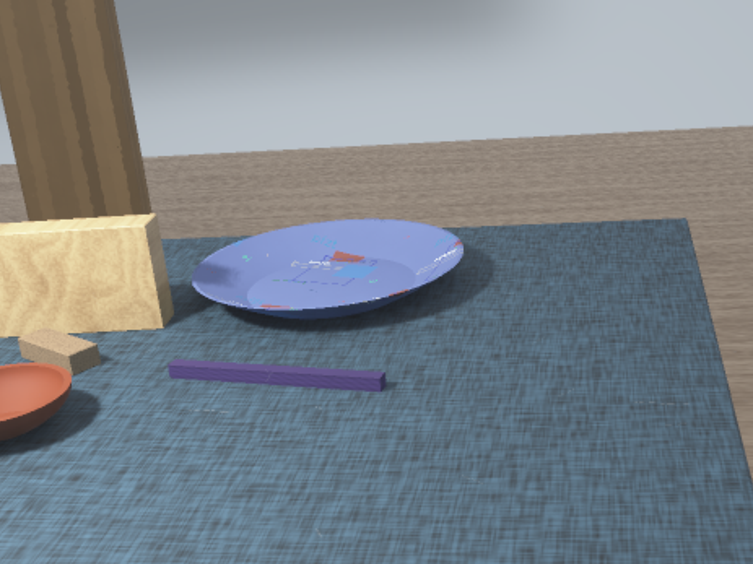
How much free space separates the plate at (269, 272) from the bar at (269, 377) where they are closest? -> ~5.9 centimetres
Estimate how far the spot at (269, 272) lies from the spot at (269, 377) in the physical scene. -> ~21.9 centimetres
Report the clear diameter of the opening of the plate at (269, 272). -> ~21.0 centimetres
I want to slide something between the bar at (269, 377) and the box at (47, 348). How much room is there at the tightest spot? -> ~6.4 centimetres
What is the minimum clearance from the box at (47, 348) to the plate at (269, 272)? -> ~8.7 centimetres
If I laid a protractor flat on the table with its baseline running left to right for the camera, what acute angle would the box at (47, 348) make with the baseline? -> ~42°
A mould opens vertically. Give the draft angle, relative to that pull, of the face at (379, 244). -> ~61°
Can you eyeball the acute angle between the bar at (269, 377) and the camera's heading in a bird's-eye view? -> ~67°
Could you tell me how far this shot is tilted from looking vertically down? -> ~70°
